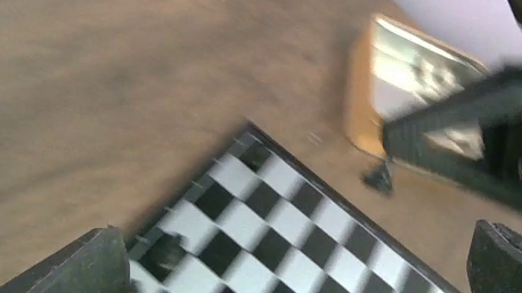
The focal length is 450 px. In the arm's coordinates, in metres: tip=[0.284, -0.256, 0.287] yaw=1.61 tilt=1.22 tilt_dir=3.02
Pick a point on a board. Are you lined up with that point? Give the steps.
Board: pixel (258, 265)
Going straight down, the gripper lands: below the picture
Offset right in the picture ~ 0.077 m
Offset up in the picture ~ 0.102 m
Picture right, in the arm's axes = (cos(yaw), sin(yaw)) = (cos(1.61), sin(1.61)) = (-0.039, 0.999)
Picture up, in the arm's axes = (-sin(yaw), cos(yaw)) = (-0.999, -0.039)
Move = offset right * picture right + offset up * picture up = 0.077 * (-0.039, 0.999) + 0.102 * (-0.999, -0.039) = (-0.105, 0.073) m
Goal = tip + move = (0.284, -0.256) + (-0.105, 0.073) = (0.179, -0.183) m
Length of the move = sqrt((-0.105)**2 + 0.073**2) = 0.128 m
Lined up (within 0.02 m)? 0.128 >= 0.02, so no
